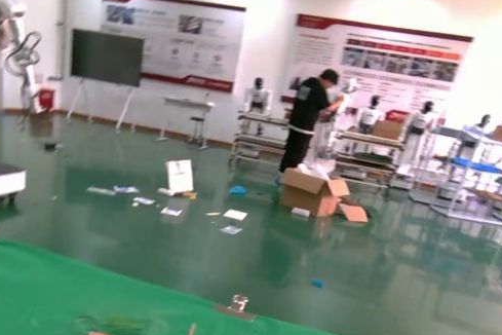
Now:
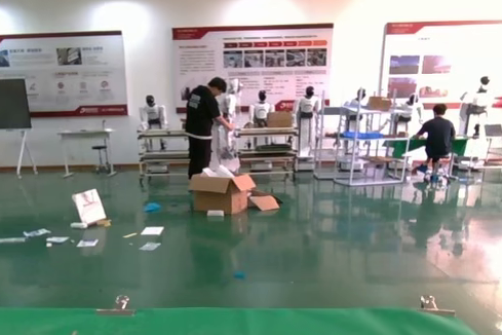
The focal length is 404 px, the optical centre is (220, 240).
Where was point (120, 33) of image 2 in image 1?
[244, 10]
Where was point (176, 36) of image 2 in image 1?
[299, 23]
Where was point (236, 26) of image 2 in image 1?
[365, 23]
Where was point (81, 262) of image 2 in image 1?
[159, 228]
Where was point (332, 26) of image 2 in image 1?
[471, 40]
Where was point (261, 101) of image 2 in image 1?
[371, 106]
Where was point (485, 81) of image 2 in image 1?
out of view
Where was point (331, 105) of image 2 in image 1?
[447, 125]
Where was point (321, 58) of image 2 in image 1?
[449, 73]
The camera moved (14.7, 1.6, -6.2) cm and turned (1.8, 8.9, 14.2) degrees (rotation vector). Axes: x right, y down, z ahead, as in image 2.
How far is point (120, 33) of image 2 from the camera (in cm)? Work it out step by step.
In image 1: (244, 10)
Lens distortion: small
Corrected for the turn = (244, 10) rotated by (-1.8, -8.9, -14.2) degrees = (126, 32)
Shift in x = 126 - 120 = 6 px, too small to triangulate
Depth by eye ≈ 654.8 cm
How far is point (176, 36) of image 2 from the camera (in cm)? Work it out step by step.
In image 1: (299, 23)
Lens distortion: small
Corrected for the turn = (299, 23) rotated by (-1.8, -8.9, -14.2) degrees = (183, 36)
Shift in x = 183 - 176 = 7 px, too small to triangulate
Depth by eye ≈ 660.8 cm
